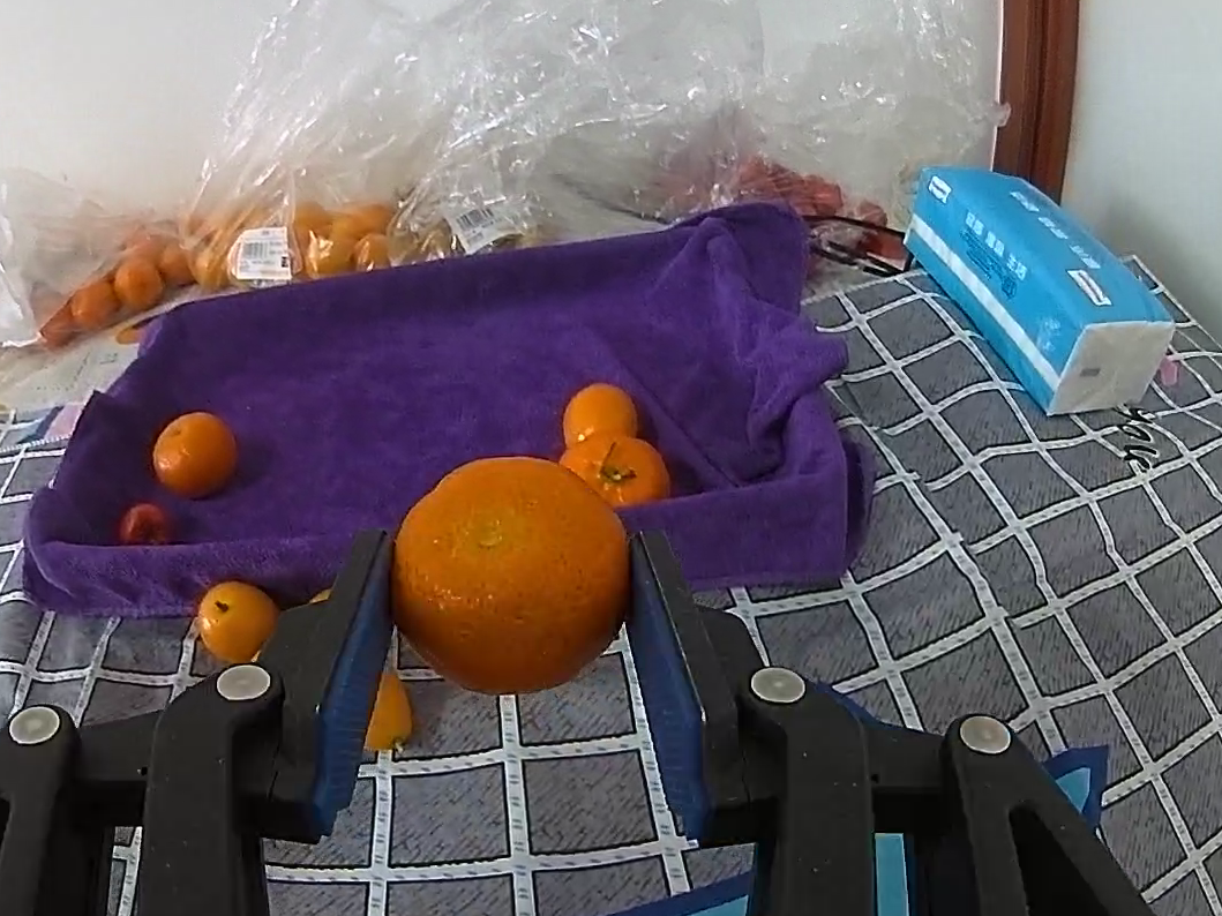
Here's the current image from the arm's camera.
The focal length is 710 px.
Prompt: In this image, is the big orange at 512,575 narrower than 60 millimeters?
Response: Yes.

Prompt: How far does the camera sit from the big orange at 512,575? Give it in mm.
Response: The distance from the camera to the big orange at 512,575 is 102 millimeters.

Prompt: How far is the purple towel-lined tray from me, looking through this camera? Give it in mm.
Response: The purple towel-lined tray is at a depth of 369 millimeters.

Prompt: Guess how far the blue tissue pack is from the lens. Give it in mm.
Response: The z-distance from the camera to the blue tissue pack is 254 millimeters.

